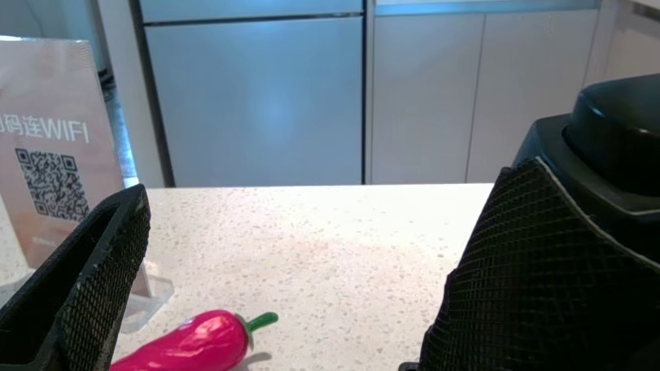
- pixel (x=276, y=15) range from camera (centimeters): 153
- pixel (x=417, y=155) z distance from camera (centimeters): 179
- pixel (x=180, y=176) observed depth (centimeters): 176
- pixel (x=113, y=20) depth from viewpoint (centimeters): 154
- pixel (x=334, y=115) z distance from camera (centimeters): 168
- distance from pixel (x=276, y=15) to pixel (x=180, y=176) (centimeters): 62
